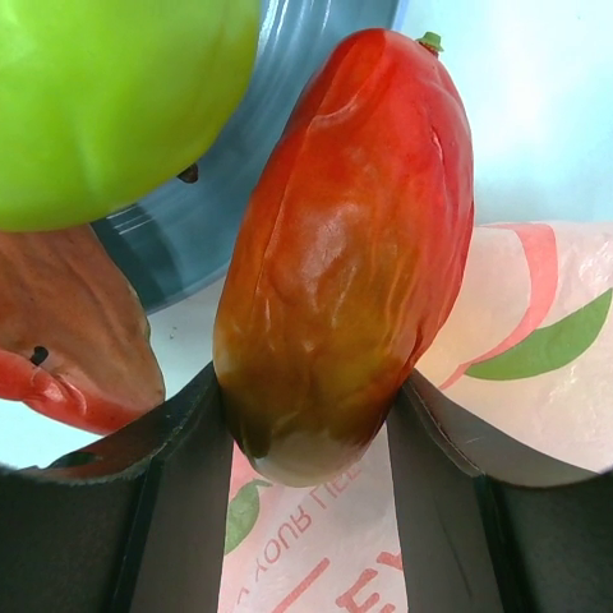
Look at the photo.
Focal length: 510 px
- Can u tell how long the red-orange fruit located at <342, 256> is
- 10.1 cm
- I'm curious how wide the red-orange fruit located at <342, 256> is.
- 5.2 cm
